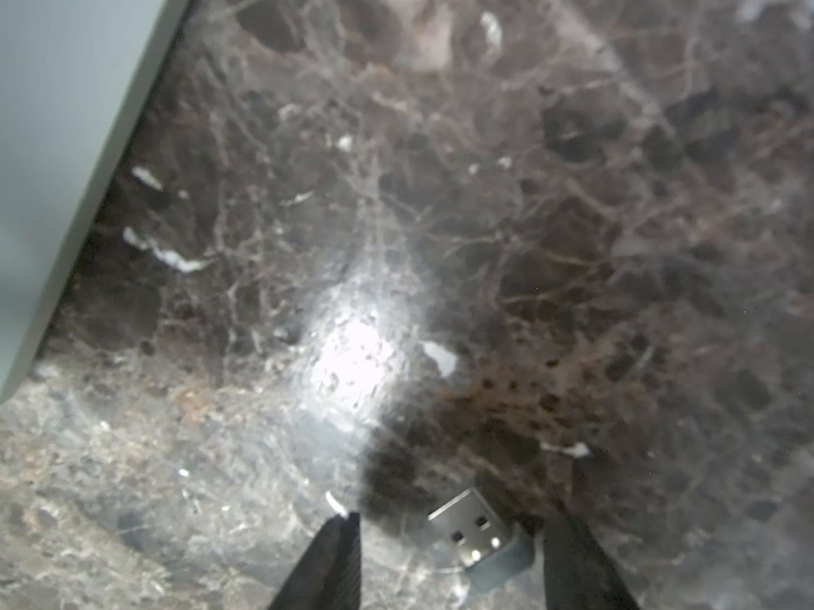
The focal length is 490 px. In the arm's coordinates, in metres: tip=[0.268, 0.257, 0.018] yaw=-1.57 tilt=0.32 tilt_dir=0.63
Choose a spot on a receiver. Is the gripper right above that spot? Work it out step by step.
Receiver: at (473, 536)
Going straight down, the gripper lands at: (454, 515)
Offset right in the image ~ 0.004 m
Offset up in the image ~ -0.004 m
Image right, in the arm's axes = (cos(yaw), sin(yaw)) = (cos(-1.57), sin(-1.57)) = (0.001, -1.000)
Image up, in the arm's axes = (-sin(yaw), cos(yaw)) = (1.000, 0.001)
Move = offset right * image right + offset up * image up = 0.004 * (0.001, -1.000) + (-0.004) * (1.000, 0.001) = (-0.004, -0.004) m
New position = tip + move = (0.268, 0.257) + (-0.004, -0.004) = (0.264, 0.253) m
Distance to move = sqrt((-0.004)**2 + (-0.004)**2) = 0.006 m
Lined up (within 0.02 m)? 0.006 < 0.02, so yes
